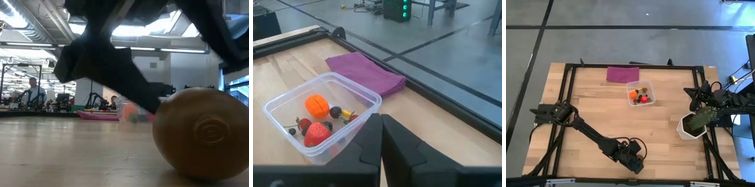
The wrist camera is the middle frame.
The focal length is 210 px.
distance camera to the spot at (339,148)	1 foot.
deeper of the orange ball at (316,106) and the spot at (326,21)	The spot at (326,21).
the spot at (468,90) depth	6 feet.
range the spot at (275,23) to the orange ball at (316,106)	7 feet.
the spot at (275,23) depth (from camera)	7 feet.
nearer to lens (the spot at (447,74) / the spot at (460,122))	The spot at (460,122).
